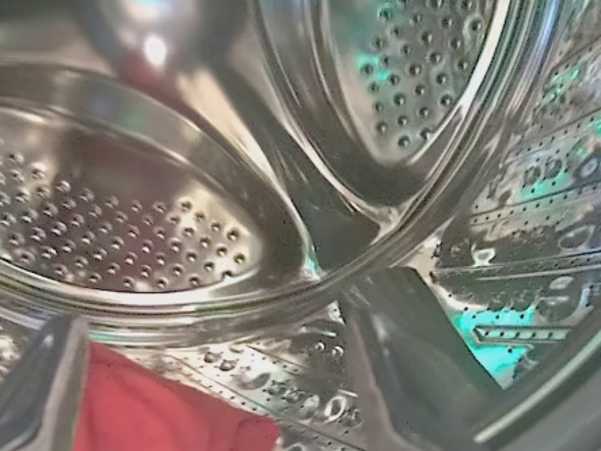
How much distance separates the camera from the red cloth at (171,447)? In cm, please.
That's 35.5cm.

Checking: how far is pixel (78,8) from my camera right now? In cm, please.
It's about 45.4cm away.

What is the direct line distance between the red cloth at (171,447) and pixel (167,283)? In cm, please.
Around 18.3cm.

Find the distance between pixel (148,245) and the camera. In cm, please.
I'd say 51.1cm.

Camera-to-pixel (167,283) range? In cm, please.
It's 51.8cm away.

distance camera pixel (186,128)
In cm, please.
Estimated at 50.5cm.

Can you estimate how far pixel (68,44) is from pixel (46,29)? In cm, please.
About 1.7cm apart.

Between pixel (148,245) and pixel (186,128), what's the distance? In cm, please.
Best guess: 9.4cm.

